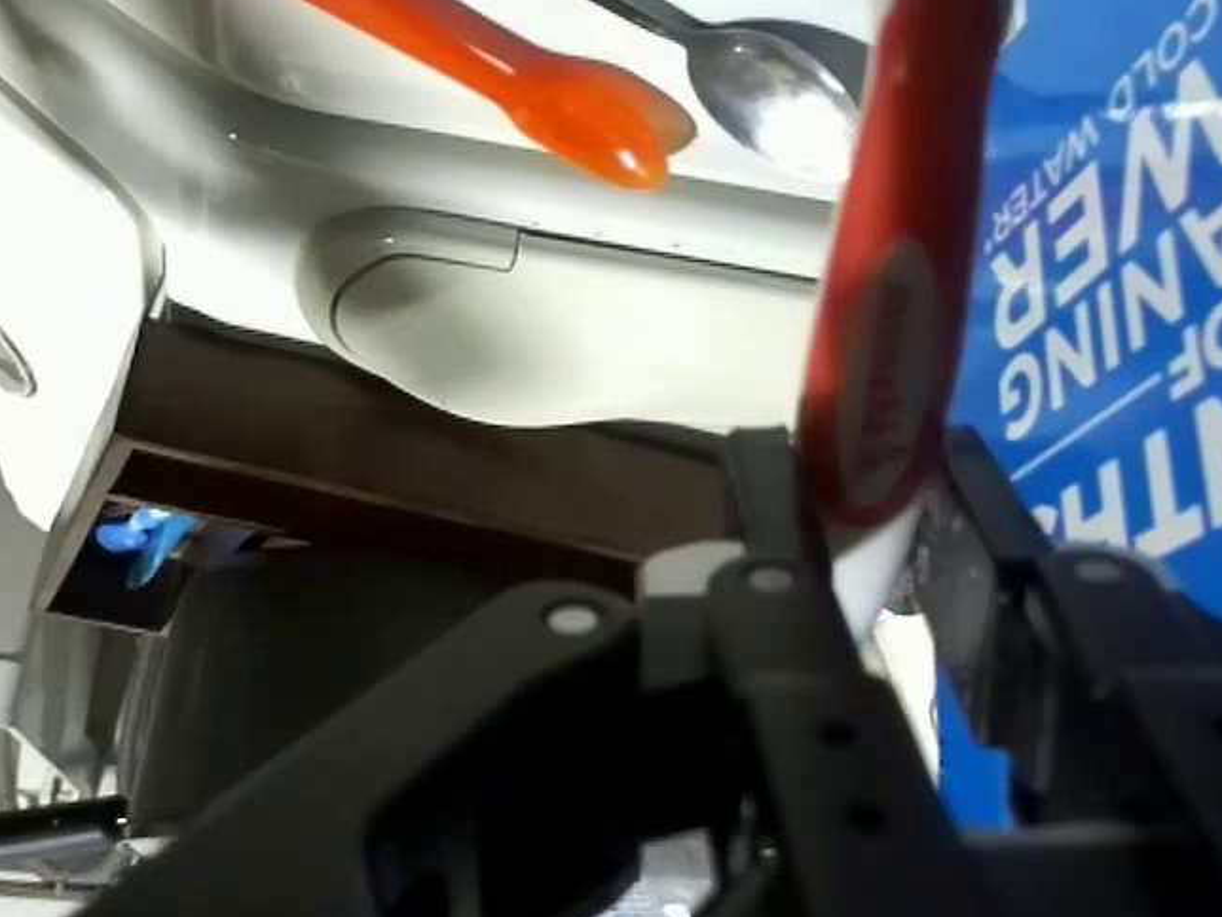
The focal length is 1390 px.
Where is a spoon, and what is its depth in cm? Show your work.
Location: (907, 200)
Endpoints: (862, 129), (982, 150)
Span in pixels = √((982 − 862)² + (150 − 129)²) = 122 px
Actual span ≈ 1.2 cm
Distance from the camera = focal length × actual span / span in pixels = 1390 × 1.2 / 122 = 13.7 cm
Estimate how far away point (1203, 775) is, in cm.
9.3
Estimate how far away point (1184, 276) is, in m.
0.215
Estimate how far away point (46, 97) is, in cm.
46.1
